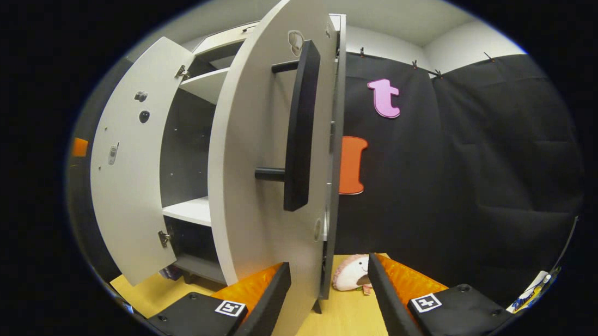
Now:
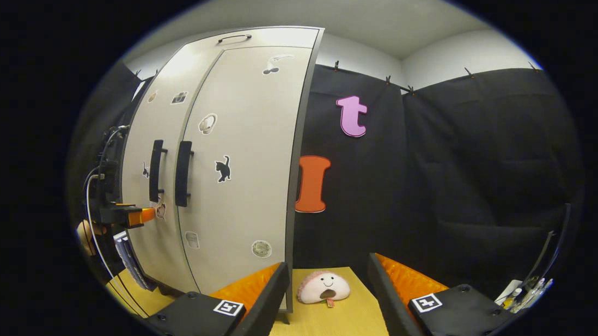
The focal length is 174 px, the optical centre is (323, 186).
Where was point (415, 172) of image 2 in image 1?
[453, 155]
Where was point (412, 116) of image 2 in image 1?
[444, 98]
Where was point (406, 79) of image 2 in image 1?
[431, 64]
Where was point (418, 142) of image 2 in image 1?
[453, 124]
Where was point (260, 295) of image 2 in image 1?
on the gripper
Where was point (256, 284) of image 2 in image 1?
on the gripper
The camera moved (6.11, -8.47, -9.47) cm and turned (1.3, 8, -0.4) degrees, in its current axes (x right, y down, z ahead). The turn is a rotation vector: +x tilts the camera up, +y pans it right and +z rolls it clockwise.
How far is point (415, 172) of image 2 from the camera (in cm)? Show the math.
In image 1: (453, 155)
Lens distortion: too large to triangulate
Estimated depth ≈ 102.7 cm
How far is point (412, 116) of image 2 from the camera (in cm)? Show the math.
In image 1: (444, 98)
Lens distortion: too large to triangulate
Estimated depth ≈ 107.5 cm
